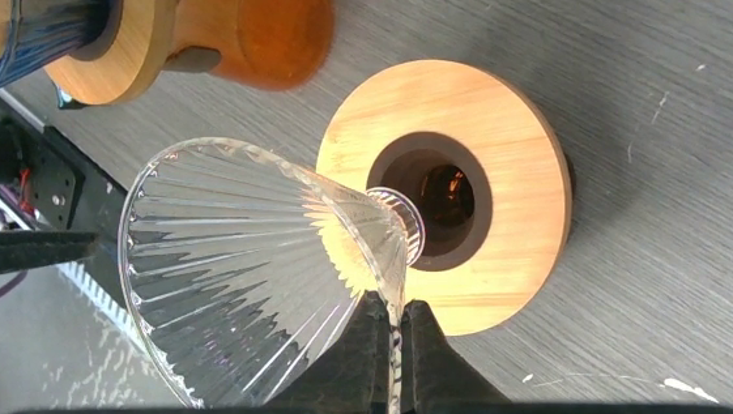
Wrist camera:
nearer item, the spot at pixel x=498, y=291 vs the spot at pixel x=29, y=116 - the spot at pixel x=498, y=291
closer one (the spot at pixel x=73, y=69, the spot at pixel x=26, y=34) - the spot at pixel x=26, y=34
distance from camera to the spot at pixel x=103, y=229 - 53.8 centimetres
